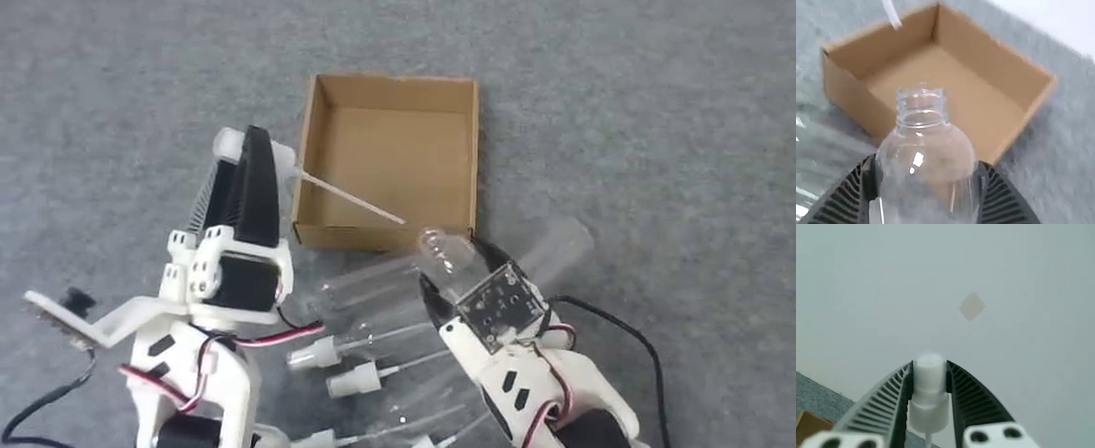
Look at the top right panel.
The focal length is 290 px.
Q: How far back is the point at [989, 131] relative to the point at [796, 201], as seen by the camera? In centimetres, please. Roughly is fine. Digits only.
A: 9
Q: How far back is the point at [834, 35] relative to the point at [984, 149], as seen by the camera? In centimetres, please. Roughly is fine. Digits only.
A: 5
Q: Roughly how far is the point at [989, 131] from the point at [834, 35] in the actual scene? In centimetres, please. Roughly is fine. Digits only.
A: 20
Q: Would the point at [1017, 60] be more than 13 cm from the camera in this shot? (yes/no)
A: yes
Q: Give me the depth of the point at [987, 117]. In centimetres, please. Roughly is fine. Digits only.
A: 30
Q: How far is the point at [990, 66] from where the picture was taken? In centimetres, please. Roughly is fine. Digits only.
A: 32
